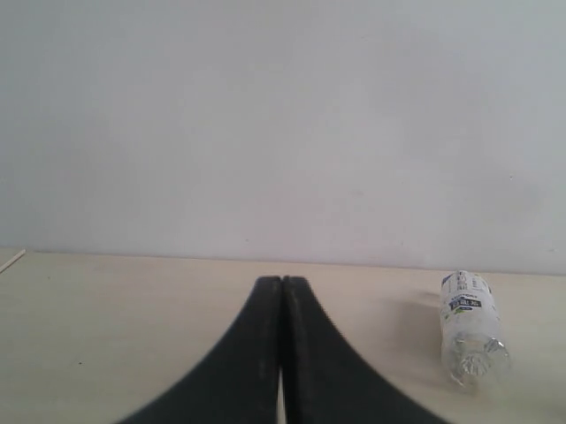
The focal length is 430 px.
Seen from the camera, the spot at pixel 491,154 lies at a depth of 62.7cm.
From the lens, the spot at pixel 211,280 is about 64.9cm away.
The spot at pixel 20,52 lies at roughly 58.9cm from the camera.
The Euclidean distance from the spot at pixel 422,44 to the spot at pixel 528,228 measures 33.2cm.
